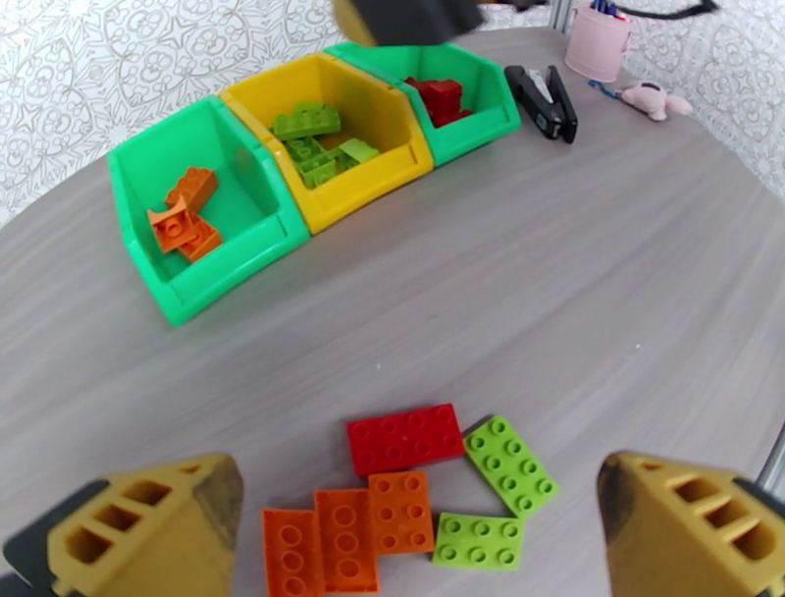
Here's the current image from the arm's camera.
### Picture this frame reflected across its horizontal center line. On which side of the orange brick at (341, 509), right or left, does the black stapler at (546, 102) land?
right

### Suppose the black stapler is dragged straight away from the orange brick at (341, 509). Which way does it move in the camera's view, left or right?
right

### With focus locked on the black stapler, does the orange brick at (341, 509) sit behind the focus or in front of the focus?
in front of the focus

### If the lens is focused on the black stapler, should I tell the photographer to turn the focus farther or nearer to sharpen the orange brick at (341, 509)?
nearer

